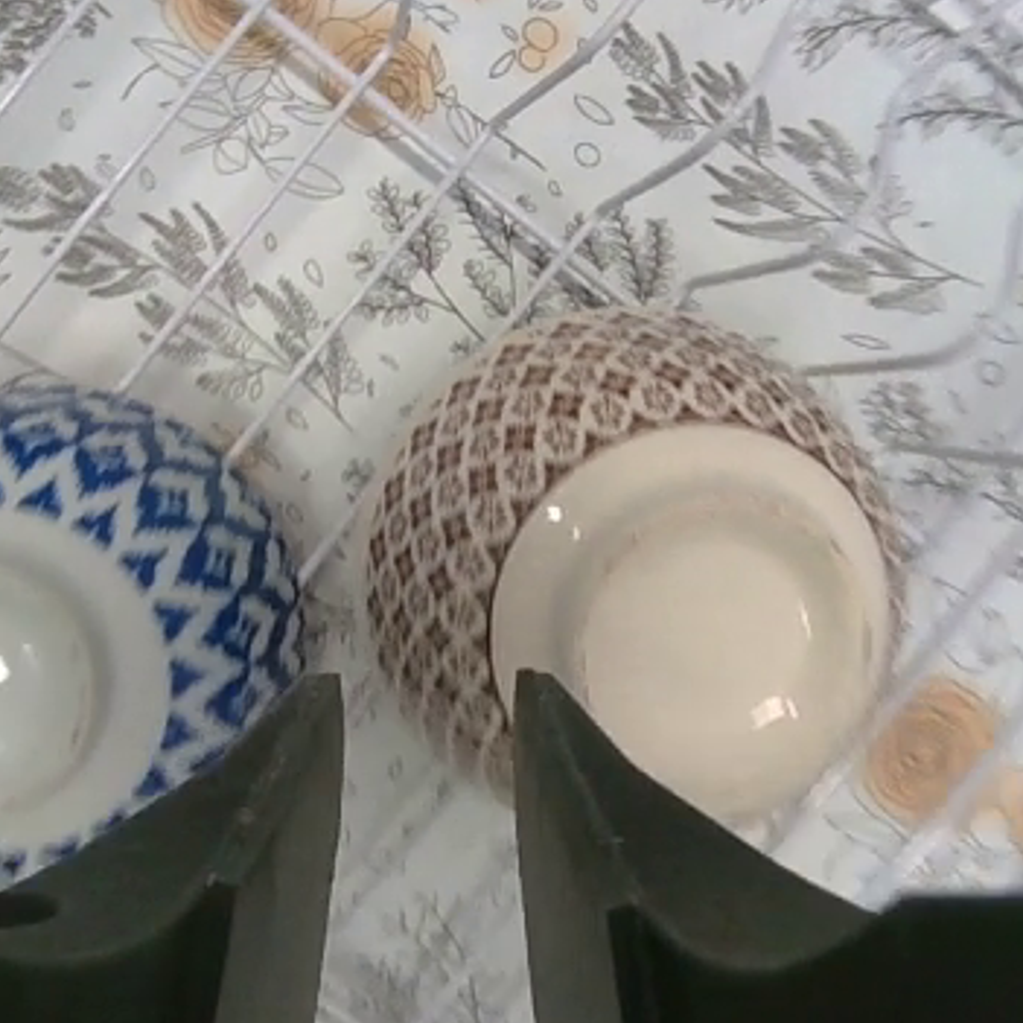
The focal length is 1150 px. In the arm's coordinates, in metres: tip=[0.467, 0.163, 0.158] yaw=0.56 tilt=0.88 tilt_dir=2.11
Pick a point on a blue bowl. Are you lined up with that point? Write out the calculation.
Blue bowl: at (42, 610)
Spot straight below the gripper: (421, 655)
Offset right in the image ≈ -0.072 m
Offset up in the image ≈ 0.008 m
Image right, in the arm's axes = (cos(yaw), sin(yaw)) = (cos(0.56), sin(0.56)) = (0.847, 0.531)
Image up, in the arm's axes = (-sin(yaw), cos(yaw)) = (-0.531, 0.847)
Move = offset right × image right + offset up × image up = -0.072 × (0.847, 0.531) + 0.008 × (-0.531, 0.847) = (-0.065, -0.031) m
Goal = tip + move = (0.467, 0.163) + (-0.065, -0.031) = (0.402, 0.132) m
Length of the move = √((-0.065)² + (-0.031)²) = 0.072 m
Lined up (within 0.02 m)? 0.072 ≥ 0.02, so no
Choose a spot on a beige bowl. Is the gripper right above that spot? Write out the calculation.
Beige bowl: at (572, 386)
Spot straight below the gripper: (421, 655)
Offset right in the image ≈ 0.028 m
Offset up in the image ≈ 0.051 m
Image right, in the arm's axes = (cos(yaw), sin(yaw)) = (cos(0.56), sin(0.56)) = (0.847, 0.531)
Image up, in the arm's axes = (-sin(yaw), cos(yaw)) = (-0.531, 0.847)
Move = offset right × image right + offset up × image up = 0.028 × (0.847, 0.531) + 0.051 × (-0.531, 0.847) = (-0.003, 0.058) m
Goal = tip + move = (0.467, 0.163) + (-0.003, 0.058) = (0.464, 0.221) m
Length of the move = √((-0.003)² + 0.058²) = 0.058 m
Lined up (within 0.02 m)? 0.058 ≥ 0.02, so no
